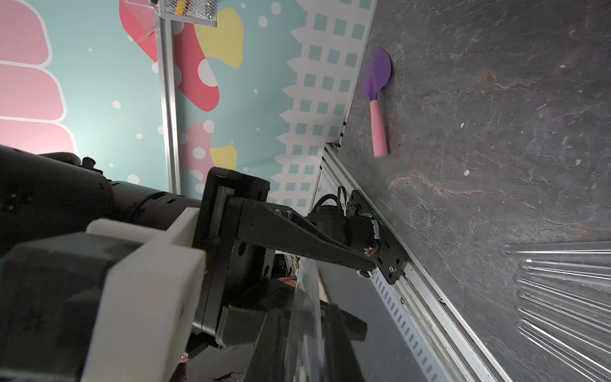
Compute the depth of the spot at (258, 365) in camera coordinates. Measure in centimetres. ~7.0 cm
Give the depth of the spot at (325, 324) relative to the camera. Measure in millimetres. ~80 mm
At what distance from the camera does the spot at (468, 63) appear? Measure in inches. ~13.0 in
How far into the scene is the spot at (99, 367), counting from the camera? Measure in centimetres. ~6.2 cm
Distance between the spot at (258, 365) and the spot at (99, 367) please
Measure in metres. ~0.039 m
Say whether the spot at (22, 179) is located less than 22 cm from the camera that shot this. yep
